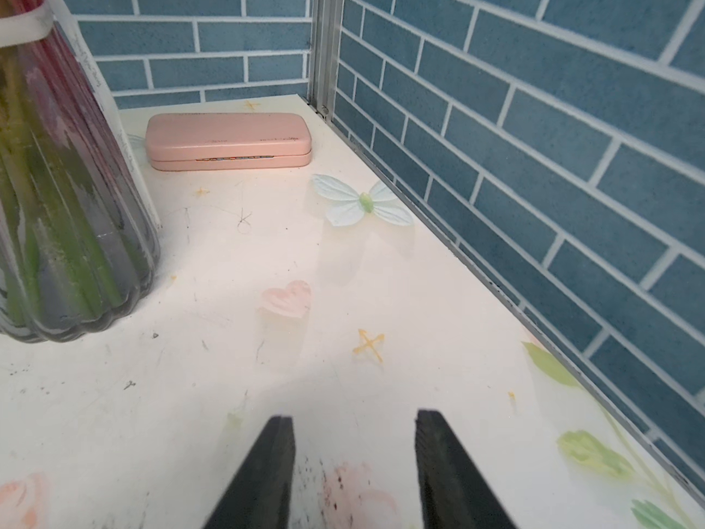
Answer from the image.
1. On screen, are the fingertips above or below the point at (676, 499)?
Above.
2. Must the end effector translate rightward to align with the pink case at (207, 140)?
No.
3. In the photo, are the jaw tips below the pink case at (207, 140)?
Yes.
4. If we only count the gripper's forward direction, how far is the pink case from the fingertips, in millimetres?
307
